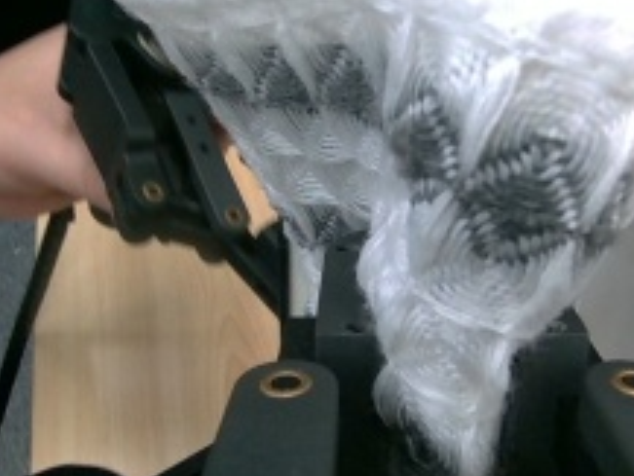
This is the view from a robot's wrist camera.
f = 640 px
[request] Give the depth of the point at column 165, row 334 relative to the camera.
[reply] 415 mm
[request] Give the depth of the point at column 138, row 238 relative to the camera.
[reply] 179 mm
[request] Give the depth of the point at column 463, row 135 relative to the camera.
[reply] 60 mm
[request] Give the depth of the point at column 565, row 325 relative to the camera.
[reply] 74 mm
